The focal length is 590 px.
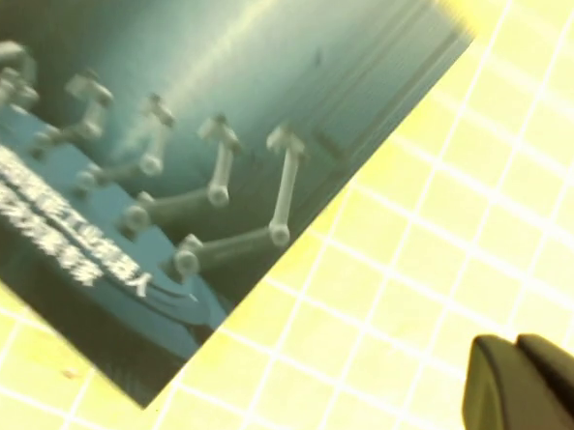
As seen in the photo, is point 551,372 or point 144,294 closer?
point 551,372

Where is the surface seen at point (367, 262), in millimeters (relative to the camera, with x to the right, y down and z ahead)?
(53, 31, 387)

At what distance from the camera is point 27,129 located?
326 mm

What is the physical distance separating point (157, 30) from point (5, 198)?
0.128 metres

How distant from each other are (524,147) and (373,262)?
0.448 ft

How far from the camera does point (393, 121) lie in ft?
1.185

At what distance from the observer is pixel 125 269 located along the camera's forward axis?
329mm

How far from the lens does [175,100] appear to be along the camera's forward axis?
13.46 inches

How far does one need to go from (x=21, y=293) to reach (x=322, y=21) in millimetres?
235

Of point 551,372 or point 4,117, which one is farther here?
point 4,117

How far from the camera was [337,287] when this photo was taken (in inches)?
15.04

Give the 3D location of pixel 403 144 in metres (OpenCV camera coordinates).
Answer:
(0.077, -0.047, 0.392)

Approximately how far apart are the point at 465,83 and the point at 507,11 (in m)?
0.059

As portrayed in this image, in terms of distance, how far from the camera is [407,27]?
1.206ft

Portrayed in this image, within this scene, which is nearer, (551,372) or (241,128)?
(551,372)

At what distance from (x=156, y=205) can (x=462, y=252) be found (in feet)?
0.686

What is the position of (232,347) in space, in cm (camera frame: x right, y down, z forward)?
(-3.4, 8.3, 36.5)

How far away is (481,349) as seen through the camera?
0.111m

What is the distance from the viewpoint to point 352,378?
0.386 metres

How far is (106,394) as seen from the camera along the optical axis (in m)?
0.347
